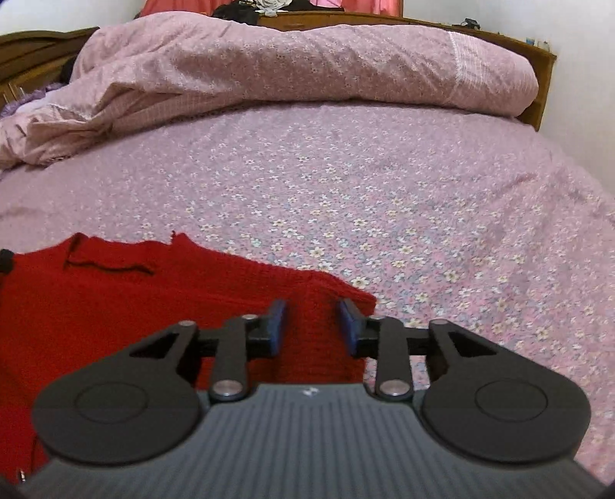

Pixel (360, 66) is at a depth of 474 mm.
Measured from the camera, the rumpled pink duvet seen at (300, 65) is 469 mm away.
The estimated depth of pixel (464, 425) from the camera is 40 mm.
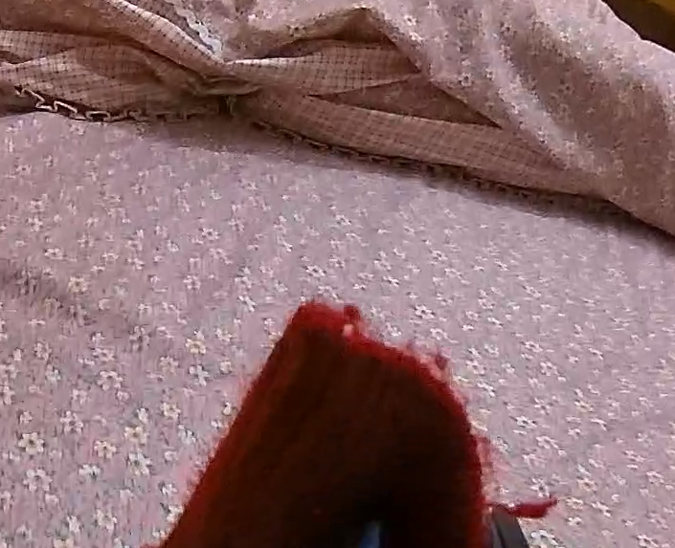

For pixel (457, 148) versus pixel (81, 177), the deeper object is pixel (457, 148).
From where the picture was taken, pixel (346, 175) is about 554 mm away.
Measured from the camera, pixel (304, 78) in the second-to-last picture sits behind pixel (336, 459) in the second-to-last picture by 451 mm.
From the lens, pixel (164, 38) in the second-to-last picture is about 733 mm away.
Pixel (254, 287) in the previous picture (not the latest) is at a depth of 183 mm.
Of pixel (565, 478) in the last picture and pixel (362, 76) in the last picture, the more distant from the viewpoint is pixel (362, 76) in the last picture.
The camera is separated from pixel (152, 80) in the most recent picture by 546 mm.
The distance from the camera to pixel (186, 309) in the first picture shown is 154 mm.
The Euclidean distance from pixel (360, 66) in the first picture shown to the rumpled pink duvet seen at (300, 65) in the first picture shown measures 115 mm.
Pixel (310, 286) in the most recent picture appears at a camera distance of 426 mm.
